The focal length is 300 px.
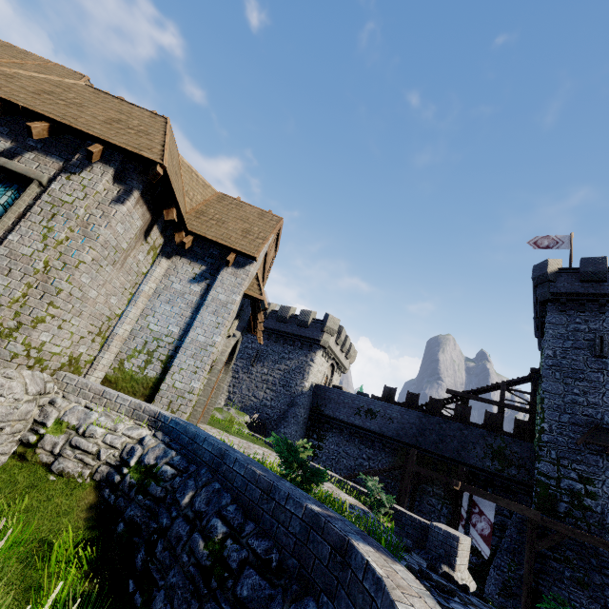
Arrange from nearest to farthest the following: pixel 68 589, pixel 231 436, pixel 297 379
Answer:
pixel 68 589, pixel 231 436, pixel 297 379

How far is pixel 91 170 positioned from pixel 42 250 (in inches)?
89.8

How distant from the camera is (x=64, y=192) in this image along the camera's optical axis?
23.3ft

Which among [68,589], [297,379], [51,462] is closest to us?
[68,589]

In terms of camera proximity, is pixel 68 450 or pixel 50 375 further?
pixel 50 375

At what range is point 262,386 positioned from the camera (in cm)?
3061

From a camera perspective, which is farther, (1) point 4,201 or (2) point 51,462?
(1) point 4,201

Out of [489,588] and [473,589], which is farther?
[489,588]

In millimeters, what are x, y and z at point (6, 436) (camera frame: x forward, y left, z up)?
(5961, 5840, -2580)

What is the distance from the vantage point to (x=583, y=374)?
1933 cm

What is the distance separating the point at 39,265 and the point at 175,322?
3845 mm

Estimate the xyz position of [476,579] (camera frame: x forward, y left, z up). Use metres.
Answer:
(19.22, -10.84, -17.39)

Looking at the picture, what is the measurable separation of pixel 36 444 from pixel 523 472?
84.5ft

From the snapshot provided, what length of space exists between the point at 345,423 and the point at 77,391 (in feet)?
77.5

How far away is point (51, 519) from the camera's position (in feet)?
17.9

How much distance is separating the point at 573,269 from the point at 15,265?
30127 mm

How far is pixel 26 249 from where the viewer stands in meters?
6.58

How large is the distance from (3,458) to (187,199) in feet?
29.2

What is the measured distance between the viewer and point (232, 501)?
4.67m

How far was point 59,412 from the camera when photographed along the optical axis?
22.1 feet

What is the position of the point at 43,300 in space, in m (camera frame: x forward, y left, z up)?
(6.51, 5.59, 0.09)

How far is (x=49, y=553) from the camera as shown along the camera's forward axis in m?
4.96

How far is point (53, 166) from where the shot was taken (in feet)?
24.6
